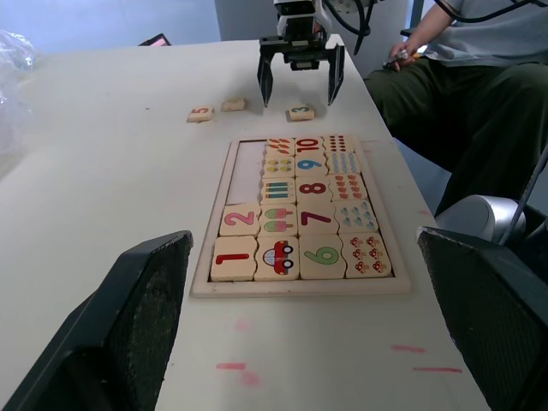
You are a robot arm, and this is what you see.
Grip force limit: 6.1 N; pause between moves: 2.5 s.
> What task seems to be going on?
Putting together a number puzzle.
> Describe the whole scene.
A wooden puzzle in a tray sits on a white table, with some pieces in place and a few lying loose beyond it. Dark gripper fingers frame the view at the bottom, and another robot gripper hangs over the far end. A person in dark trousers is sitting on the right.
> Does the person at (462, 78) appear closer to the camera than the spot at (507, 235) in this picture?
No
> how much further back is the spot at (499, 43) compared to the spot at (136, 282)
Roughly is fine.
0.86 meters
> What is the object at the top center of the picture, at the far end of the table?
It is a robot gripper with two dark fingers pointing down.
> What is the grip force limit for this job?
The grip force limit is 6.1 N.
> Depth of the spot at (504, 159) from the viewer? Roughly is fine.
0.81 meters
